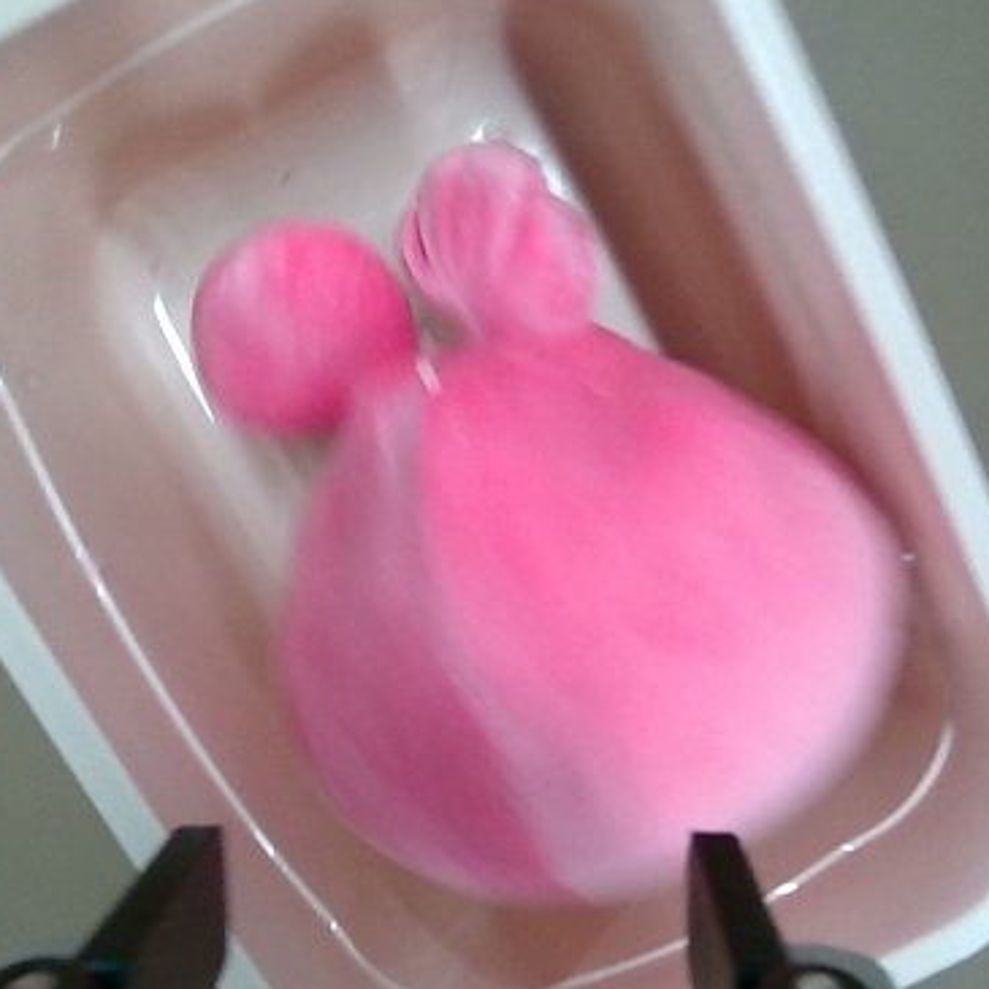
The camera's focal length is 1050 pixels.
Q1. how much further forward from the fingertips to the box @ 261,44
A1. 19.0 centimetres.

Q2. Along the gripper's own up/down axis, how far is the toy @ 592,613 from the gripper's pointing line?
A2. 2.1 centimetres up.

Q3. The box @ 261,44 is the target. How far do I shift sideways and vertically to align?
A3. 7.4 centimetres left and 18.3 centimetres up.

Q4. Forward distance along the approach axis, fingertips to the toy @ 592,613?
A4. 9.5 centimetres.

